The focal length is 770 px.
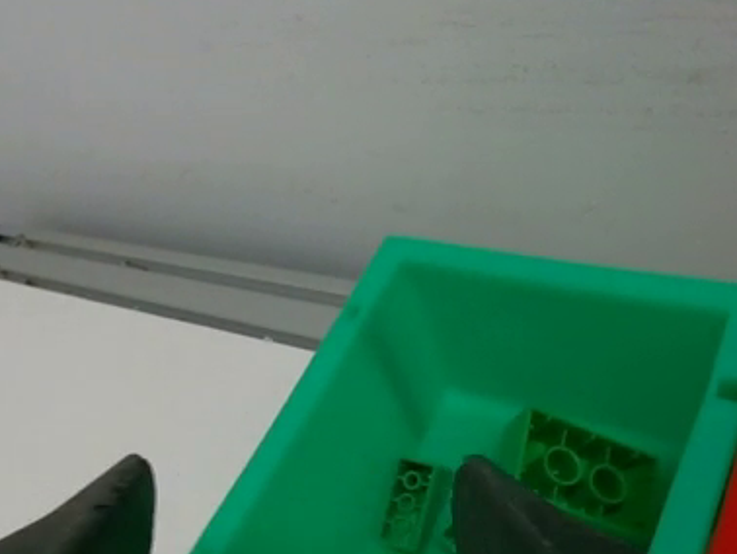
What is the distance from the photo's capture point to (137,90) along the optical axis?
0.403 metres

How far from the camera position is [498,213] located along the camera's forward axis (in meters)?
0.348

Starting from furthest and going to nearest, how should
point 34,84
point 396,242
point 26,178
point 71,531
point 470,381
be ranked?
point 26,178, point 34,84, point 470,381, point 396,242, point 71,531

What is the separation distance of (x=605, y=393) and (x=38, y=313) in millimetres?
332

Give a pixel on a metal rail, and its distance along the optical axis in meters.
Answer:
(170, 270), 0.460 meters

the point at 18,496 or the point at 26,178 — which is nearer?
the point at 18,496

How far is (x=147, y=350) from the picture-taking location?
1.269ft

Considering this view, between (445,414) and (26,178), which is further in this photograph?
(26,178)

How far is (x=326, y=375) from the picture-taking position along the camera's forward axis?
0.763 feet

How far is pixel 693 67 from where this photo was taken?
0.856ft

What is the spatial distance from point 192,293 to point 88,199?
13.1 cm

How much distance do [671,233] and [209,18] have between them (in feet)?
0.700

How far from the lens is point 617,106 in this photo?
0.928ft

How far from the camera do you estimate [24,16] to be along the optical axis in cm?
40.1

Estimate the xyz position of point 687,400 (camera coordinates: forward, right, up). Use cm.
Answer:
(23.3, 9.5, -3.7)

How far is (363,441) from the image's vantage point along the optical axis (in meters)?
0.253

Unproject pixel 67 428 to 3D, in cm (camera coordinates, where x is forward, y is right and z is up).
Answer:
(36.5, -15.0, -7.5)

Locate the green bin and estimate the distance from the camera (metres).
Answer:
[560,301], 0.234 metres

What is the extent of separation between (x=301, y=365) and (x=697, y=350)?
17.9 cm
